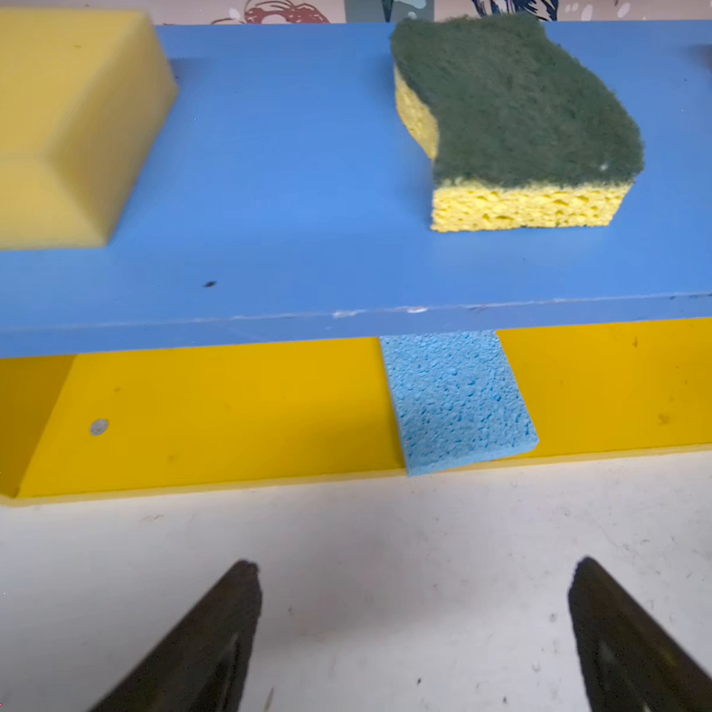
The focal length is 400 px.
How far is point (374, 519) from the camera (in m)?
0.22
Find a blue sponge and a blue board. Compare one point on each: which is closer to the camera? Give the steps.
Blue sponge: at (458, 401), depth ≈ 23.4 cm
Blue board: at (280, 203), depth ≈ 14.3 cm
Compare the depths: 14.3 < 23.4
Closer to the camera: blue board
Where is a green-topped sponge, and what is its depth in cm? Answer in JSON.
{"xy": [525, 132], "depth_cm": 12.9}
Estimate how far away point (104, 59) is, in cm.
13.5
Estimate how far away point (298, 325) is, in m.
0.12
